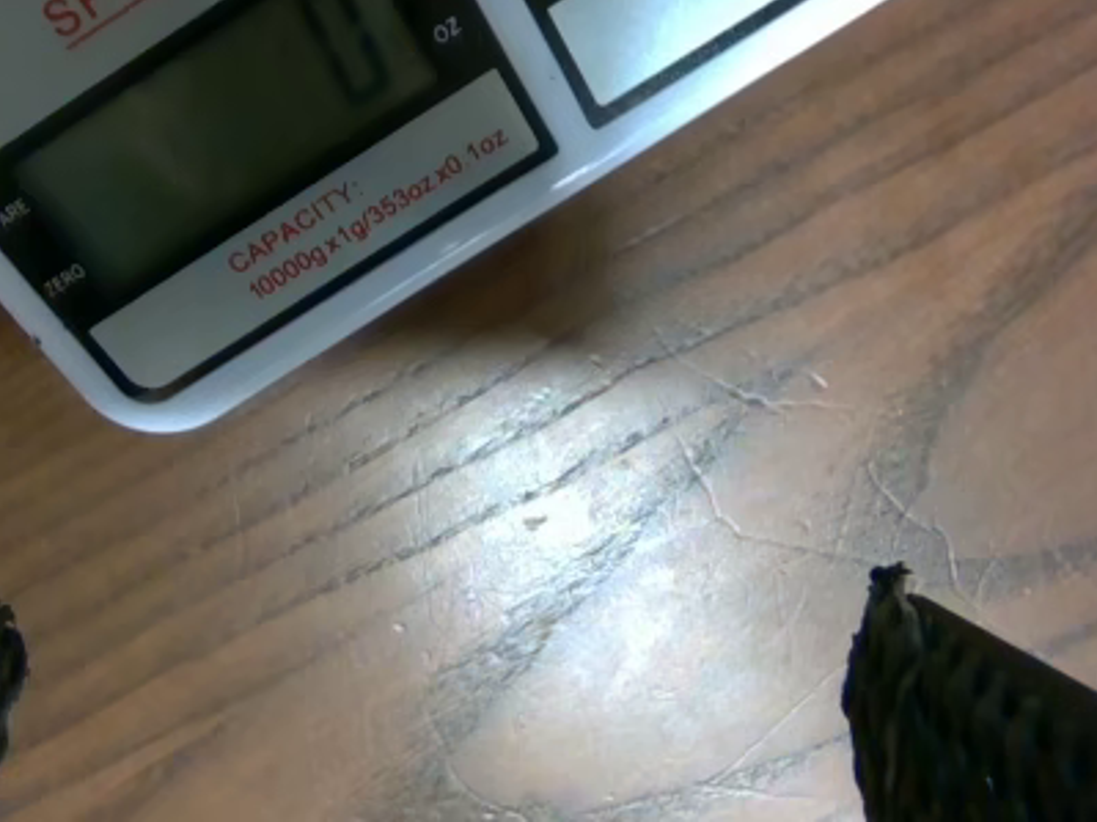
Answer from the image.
[request] Swinging the camera to the right, is the display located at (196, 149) lost from view later or earlier than the middle of the current shot?
[reply] earlier
[request] To keep the display in view, which half of the photo should you cover, the left or right?
[reply] right
[request] For someone facing the lens head-on, which arm, left or right, could reach the scale located at (226, 64) without crossing their body?
[reply] right
